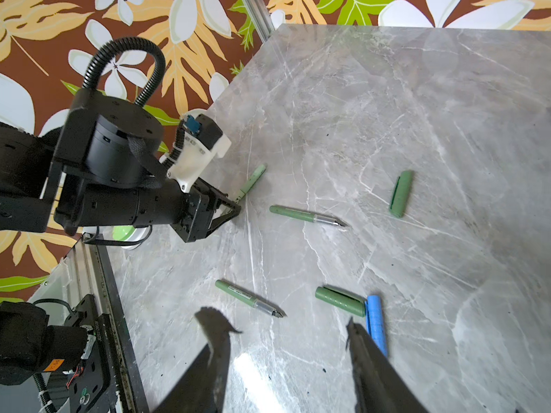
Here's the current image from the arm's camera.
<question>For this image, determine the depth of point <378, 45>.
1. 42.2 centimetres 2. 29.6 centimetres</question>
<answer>1.</answer>
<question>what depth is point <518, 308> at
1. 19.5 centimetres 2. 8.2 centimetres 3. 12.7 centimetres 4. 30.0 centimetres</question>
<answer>1.</answer>
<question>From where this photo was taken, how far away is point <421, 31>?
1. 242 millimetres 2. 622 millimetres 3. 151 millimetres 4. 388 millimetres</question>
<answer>4.</answer>
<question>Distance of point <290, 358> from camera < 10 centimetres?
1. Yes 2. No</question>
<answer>2.</answer>
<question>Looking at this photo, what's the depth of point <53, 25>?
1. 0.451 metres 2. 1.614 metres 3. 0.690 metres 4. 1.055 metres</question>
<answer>1.</answer>
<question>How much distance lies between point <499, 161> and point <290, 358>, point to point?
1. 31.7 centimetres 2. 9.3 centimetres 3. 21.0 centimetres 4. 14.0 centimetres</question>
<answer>1.</answer>
